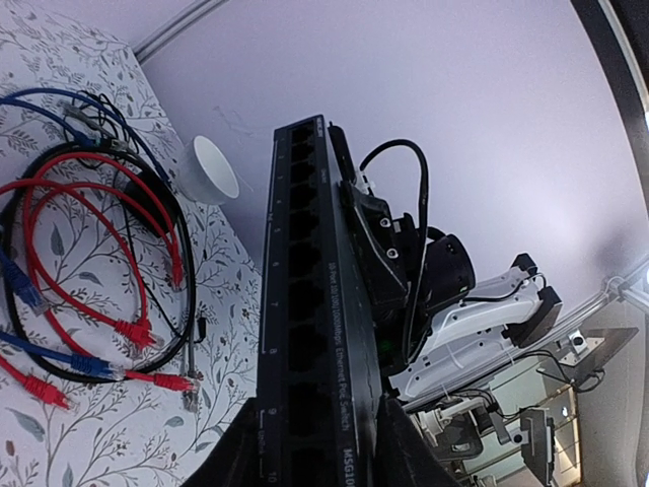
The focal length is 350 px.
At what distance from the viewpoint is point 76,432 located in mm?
174

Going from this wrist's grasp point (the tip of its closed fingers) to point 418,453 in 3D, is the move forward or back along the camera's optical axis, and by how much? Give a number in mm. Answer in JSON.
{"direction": "back", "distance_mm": 31}

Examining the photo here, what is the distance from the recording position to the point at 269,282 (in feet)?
0.345

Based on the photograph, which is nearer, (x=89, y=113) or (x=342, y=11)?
(x=89, y=113)

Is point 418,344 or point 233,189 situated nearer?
point 418,344

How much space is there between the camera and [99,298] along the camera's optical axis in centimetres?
26.3

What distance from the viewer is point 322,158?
14.2cm

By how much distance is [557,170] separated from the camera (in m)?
0.640

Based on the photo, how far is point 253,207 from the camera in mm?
683

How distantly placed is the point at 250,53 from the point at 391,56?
0.912 ft

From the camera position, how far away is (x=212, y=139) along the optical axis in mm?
656

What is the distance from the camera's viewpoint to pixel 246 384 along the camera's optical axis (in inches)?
16.40

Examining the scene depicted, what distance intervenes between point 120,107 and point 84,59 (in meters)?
0.097

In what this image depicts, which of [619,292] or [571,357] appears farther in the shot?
[571,357]

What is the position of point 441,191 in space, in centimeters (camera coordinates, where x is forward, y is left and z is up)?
(66.5, -24.2, 9.5)

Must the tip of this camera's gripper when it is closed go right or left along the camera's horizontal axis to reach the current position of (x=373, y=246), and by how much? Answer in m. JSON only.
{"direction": "right", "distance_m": 0.027}

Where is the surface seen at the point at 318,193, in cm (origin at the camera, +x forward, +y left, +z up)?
(12.9, 0.1, 1.7)

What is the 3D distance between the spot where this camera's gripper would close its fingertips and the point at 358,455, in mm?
32

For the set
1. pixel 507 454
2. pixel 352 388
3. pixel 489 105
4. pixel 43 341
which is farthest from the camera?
pixel 507 454

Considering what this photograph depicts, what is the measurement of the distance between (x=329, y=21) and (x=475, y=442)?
6.468ft

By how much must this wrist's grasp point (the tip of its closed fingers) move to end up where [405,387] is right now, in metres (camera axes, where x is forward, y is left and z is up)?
(0.388, -0.126, -0.173)

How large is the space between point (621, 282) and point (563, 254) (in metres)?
0.197

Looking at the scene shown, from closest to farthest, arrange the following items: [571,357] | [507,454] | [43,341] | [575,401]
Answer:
[43,341] < [571,357] < [507,454] < [575,401]

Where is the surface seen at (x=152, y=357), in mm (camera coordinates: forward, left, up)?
(291, 161, -114)

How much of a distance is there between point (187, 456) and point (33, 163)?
30.1 centimetres

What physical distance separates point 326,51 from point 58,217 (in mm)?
552

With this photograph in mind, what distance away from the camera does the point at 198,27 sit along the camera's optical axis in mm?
598
